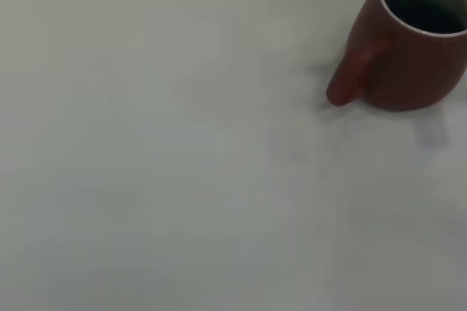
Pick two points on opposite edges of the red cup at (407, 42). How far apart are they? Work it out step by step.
Actual span ≈ 8.9 cm
Edge pixels: (355, 21), (466, 66)
Span in the image = √((466 − 355)² + (66 − 21)²) = 120 px
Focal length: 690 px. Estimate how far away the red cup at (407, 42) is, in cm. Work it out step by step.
Distance from the camera = focal length × actual span ÷ span in the image = 690 × 8.9 ÷ 120 = 51.2 cm
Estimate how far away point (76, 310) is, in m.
0.492
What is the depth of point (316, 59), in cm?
59.1
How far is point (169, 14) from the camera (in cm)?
61.5
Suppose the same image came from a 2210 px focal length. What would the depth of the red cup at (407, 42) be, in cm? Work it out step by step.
Distance from the camera = focal length × actual span ÷ span in the image = 2210 × 8.9 ÷ 120 = 163.9 cm
